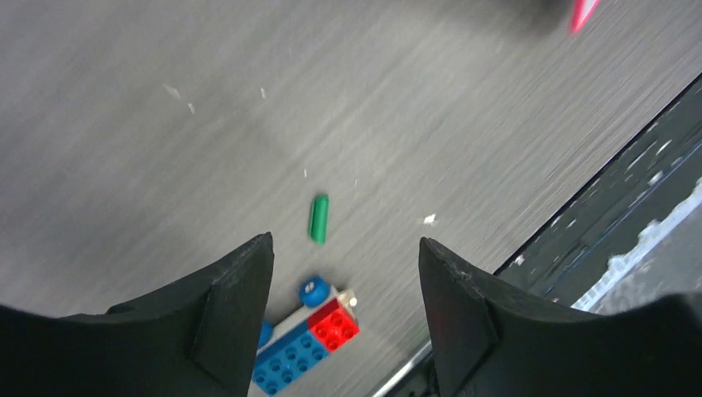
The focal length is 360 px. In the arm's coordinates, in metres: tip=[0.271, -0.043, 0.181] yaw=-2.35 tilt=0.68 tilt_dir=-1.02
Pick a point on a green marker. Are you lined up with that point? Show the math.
Green marker: at (320, 204)
Where the gripper would land if it went straight down: (310, 179)
Error right in the picture: about 0.008 m
Error up in the picture: about -0.021 m
Picture right, in the arm's axes = (cos(yaw), sin(yaw)) = (cos(-2.35), sin(-2.35)) = (-0.703, -0.711)
Picture up, in the arm's axes = (-sin(yaw), cos(yaw)) = (0.711, -0.703)
Move = error right * picture right + error up * picture up = 0.008 * (-0.703, -0.711) + (-0.021) * (0.711, -0.703) = (-0.021, 0.009) m
New position = tip + move = (0.271, -0.043) + (-0.021, 0.009) = (0.250, -0.034) m
Distance to move = sqrt((-0.021)^2 + 0.009^2) = 0.023 m
Lined up (within 0.02 m)? 0.023 >= 0.02, so no
